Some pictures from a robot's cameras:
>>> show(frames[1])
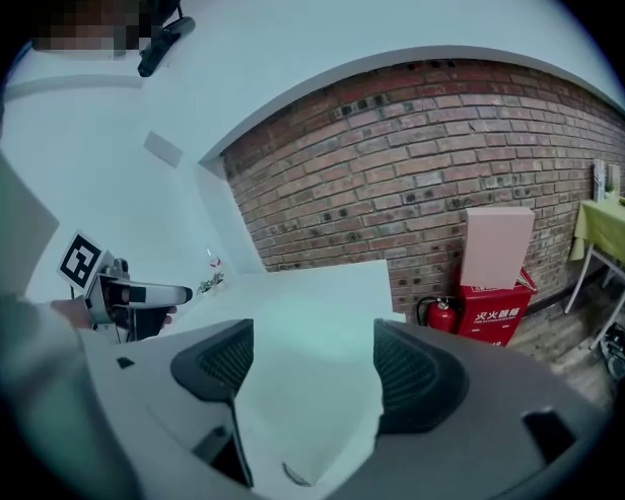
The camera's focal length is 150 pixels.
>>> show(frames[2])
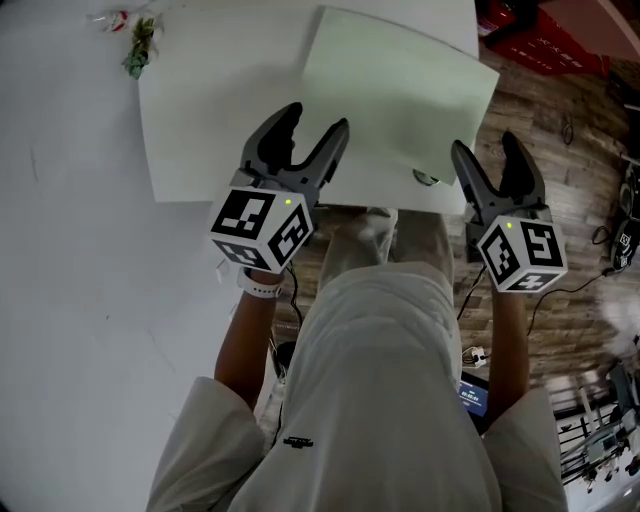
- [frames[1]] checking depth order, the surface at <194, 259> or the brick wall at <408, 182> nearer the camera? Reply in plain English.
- The brick wall at <408, 182> is in front.
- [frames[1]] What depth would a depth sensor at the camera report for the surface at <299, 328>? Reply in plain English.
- The depth is 34.8cm.
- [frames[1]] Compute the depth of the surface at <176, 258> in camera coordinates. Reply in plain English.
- About 61.4cm.
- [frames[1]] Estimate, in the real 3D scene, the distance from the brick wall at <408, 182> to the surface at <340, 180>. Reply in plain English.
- My estimate is 28.0cm.
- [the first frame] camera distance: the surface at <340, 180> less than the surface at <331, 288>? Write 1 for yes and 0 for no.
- 0
